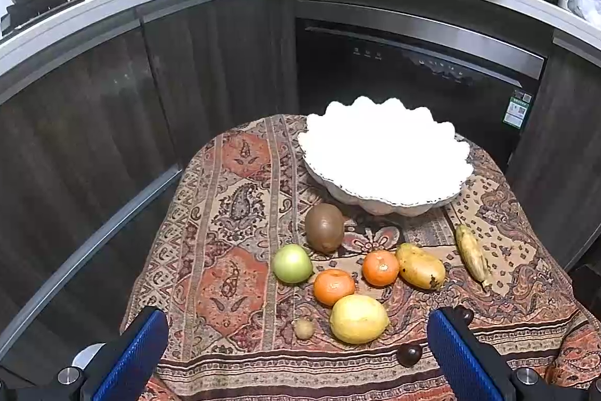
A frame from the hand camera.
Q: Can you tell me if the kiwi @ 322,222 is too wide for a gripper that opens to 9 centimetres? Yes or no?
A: No
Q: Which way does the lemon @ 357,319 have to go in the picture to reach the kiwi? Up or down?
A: Up
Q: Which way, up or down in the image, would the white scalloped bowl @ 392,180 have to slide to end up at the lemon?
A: Down
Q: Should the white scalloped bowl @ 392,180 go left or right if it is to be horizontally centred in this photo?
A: Left
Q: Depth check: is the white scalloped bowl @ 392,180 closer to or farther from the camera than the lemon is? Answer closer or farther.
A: Farther
